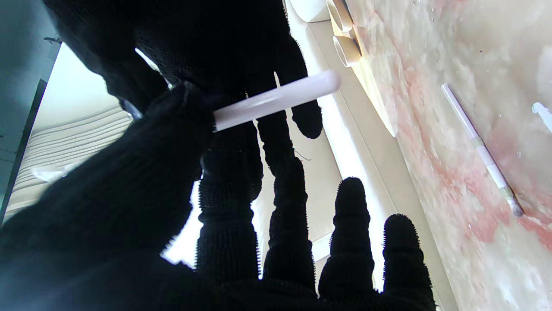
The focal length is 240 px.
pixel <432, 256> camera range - 0.443 metres
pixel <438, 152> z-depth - 0.349 metres
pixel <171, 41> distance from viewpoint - 0.131 metres
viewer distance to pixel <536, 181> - 0.189 metres
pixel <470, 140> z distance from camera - 0.264 metres
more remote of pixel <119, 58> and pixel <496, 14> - Pixel <496, 14>
